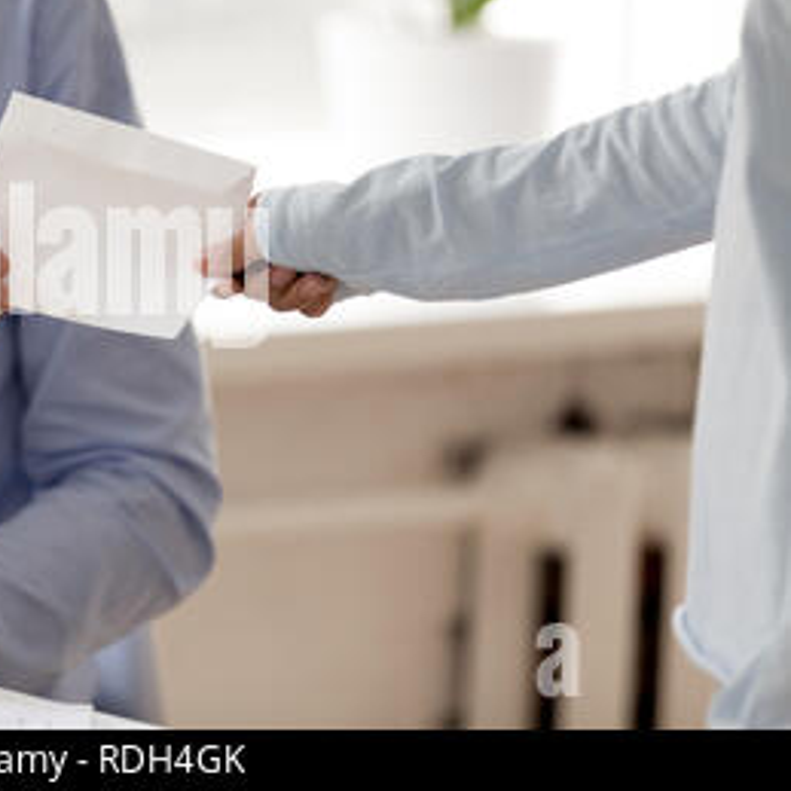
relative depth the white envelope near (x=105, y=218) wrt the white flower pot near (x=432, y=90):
-3.2 feet.
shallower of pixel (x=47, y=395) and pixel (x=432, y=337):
Pixel (x=47, y=395).
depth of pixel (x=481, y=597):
9.5 feet.
